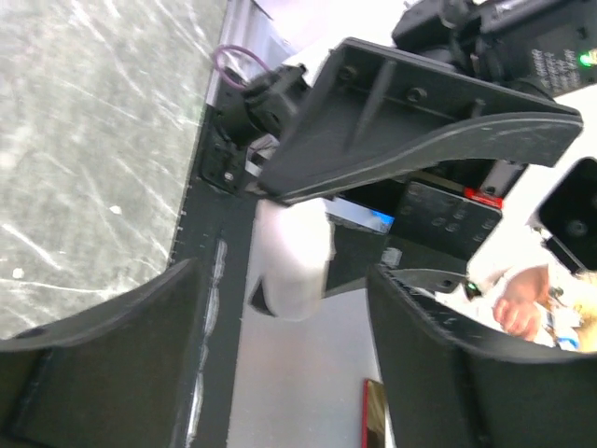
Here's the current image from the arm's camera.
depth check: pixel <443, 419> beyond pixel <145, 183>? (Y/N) N
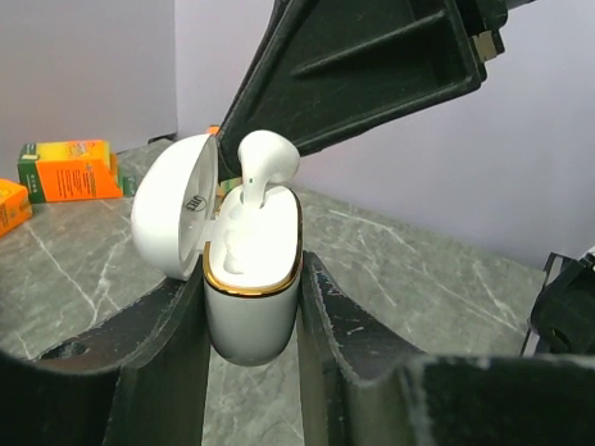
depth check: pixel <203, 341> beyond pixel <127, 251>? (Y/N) N
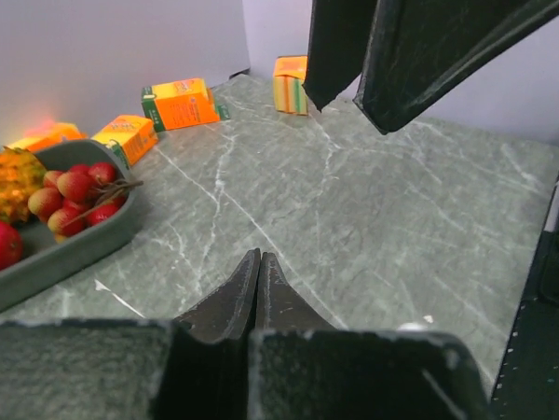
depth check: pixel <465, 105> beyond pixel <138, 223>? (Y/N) Y
